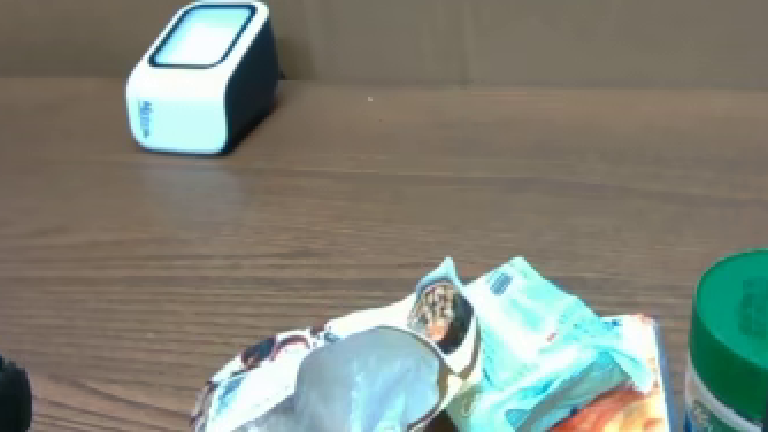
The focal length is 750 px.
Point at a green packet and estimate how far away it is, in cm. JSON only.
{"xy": [557, 357], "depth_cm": 27.7}
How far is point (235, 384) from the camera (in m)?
0.311
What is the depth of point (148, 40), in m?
0.750
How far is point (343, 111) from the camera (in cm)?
62.9
